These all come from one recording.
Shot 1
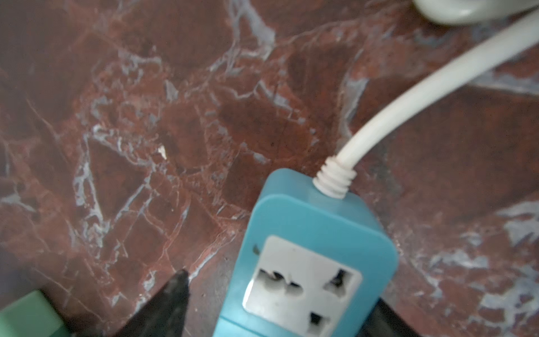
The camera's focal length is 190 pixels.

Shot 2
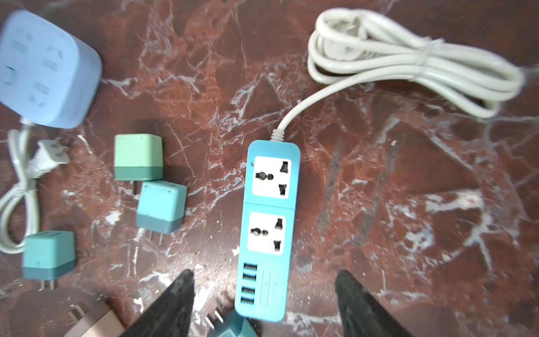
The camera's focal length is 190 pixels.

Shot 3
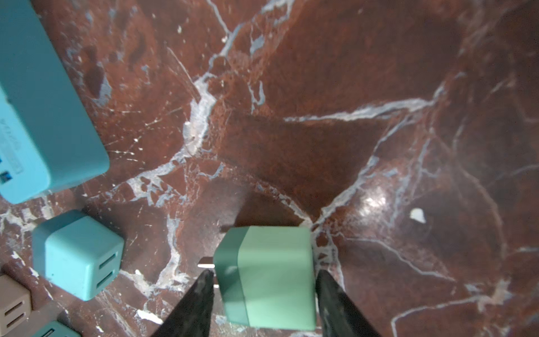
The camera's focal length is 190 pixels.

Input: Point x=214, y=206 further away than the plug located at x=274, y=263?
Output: Yes
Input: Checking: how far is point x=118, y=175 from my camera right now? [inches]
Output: ~4.8 in
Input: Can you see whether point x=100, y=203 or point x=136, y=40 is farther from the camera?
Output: Point x=100, y=203
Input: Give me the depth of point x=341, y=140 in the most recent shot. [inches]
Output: ~3.5 in
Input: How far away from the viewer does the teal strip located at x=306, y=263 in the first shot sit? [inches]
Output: ~2.6 in
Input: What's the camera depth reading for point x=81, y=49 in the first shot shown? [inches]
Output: ~3.6 in
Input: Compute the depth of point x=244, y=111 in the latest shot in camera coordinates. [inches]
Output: ~3.7 in
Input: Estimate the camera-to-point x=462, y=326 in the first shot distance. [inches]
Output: ~3.8 in
